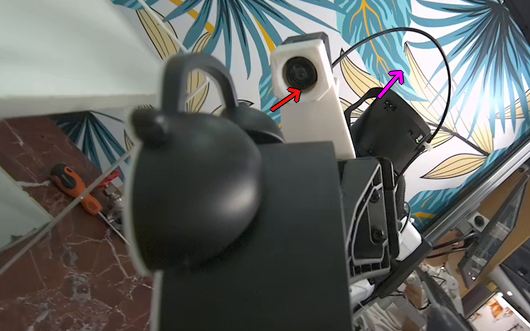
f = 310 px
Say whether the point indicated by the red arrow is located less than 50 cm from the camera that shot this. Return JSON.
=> {"result": true}
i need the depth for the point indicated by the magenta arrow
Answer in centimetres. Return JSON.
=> {"result_cm": 69.0}
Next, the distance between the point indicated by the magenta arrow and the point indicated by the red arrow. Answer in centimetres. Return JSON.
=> {"result_cm": 60.2}
